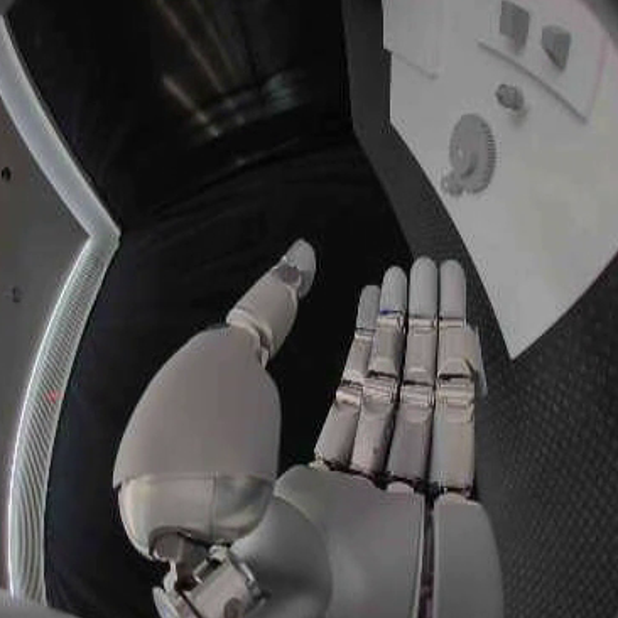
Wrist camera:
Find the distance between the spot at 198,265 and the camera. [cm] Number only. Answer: 102.2
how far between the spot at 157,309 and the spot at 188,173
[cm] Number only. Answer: 59.4
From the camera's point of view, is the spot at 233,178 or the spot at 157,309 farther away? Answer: spot at 233,178
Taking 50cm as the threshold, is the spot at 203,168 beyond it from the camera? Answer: Yes.
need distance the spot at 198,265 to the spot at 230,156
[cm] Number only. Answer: 48.6
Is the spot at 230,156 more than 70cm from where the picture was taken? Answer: Yes.
